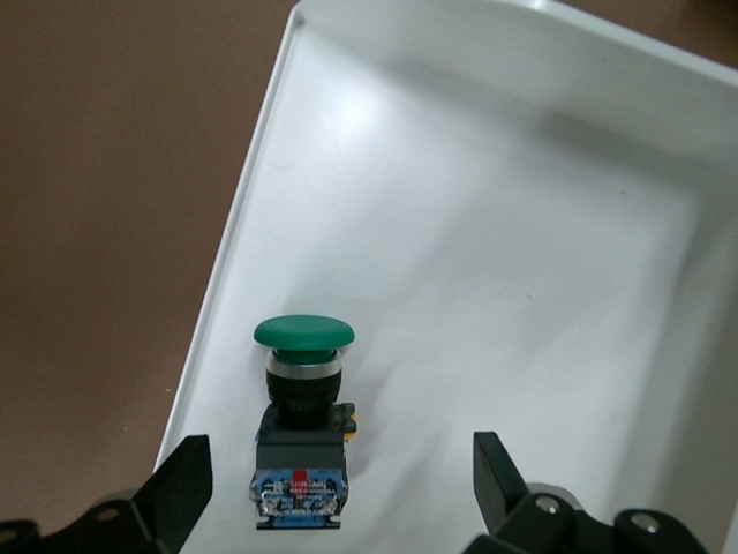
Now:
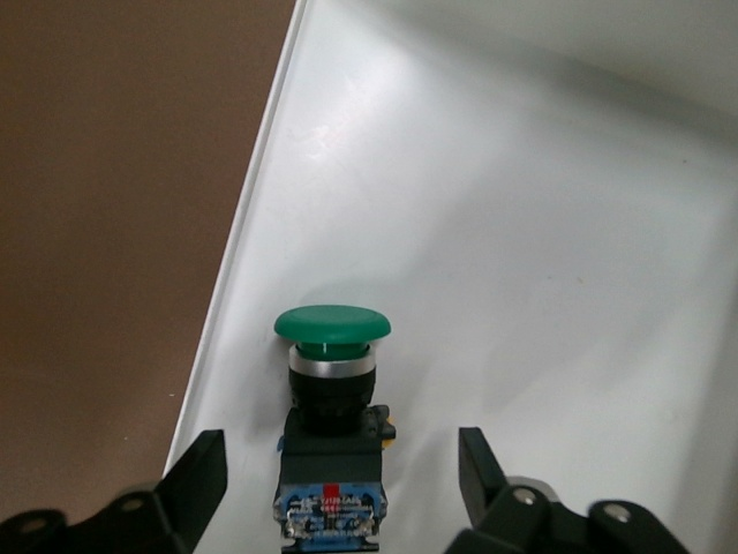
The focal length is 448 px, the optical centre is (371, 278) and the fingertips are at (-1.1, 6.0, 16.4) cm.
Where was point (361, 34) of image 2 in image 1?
[339, 79]
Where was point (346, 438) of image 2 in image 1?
[313, 431]
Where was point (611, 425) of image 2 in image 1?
[556, 426]
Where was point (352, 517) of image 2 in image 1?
[317, 499]
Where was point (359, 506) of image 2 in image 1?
[324, 489]
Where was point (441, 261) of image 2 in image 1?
[404, 278]
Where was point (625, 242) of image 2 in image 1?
[571, 264]
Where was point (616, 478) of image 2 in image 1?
[561, 474]
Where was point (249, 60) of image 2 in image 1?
[243, 89]
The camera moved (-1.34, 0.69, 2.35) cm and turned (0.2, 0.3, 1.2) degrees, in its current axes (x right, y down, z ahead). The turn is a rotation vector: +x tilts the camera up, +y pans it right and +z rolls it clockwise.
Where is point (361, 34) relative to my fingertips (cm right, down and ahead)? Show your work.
Match in image 1: (339, 79)
Lens distortion: small
Corrected for the turn = (339, 79) rotated by (-0.2, -0.3, -1.2) degrees = (333, 82)
Shift in y = 82 - 34 = 48 px
Pixels from centre = 82 - 278 = -196 px
Depth = (focal length * move down - pixels from centre * move ahead) / shift = (448 * 0.69 - (-196) * 2.35) / 48 = (309.12 - (-460.6)) / 48 = 769.72 / 48 = 16.0 cm
Right of the camera = (x - centre x) * depth / focal length = (361 - 371) * 16.0 / 448 = -0.4 cm
Down from the camera = (y - centre y) * depth / focal length = (34 - 278) * 16.0 / 448 = -8.7 cm
Offset = (right, down, depth) - fingertips = (-0.4, -8.7, 16.0) - (-1.1, 6.0, 16.4) = (0.7, -14.7, -0.4) cm
Between the fingers? no
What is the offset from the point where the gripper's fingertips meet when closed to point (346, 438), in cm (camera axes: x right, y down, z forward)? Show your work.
Match in image 1: (313, 431)
Lens distortion: small
Corrected for the turn = (313, 431) rotated by (-0.2, -0.3, -1.2) degrees = (314, 434)
Shift in x = 314 - 346 = -32 px
Pixels from centre = 314 - 371 = -57 px
Depth = (focal length * move right - pixels from centre * move ahead) / shift = (448 * (-1.34) - (-57) * 2.35) / (-32) = (-600.32 - (-133.95)) / (-32) = -466.37 / (-32) = 14.6 cm
Right of the camera = (x - centre x) * depth / focal length = (346 - 371) * 14.6 / 448 = -0.8 cm
Down from the camera = (y - centre y) * depth / focal length = (438 - 278) * 14.6 / 448 = 5.2 cm
Offset = (right, down, depth) - fingertips = (-0.8, 5.2, 14.6) - (-1.1, 6.0, 16.4) = (0.3, -0.8, -1.8) cm
Between the fingers? yes
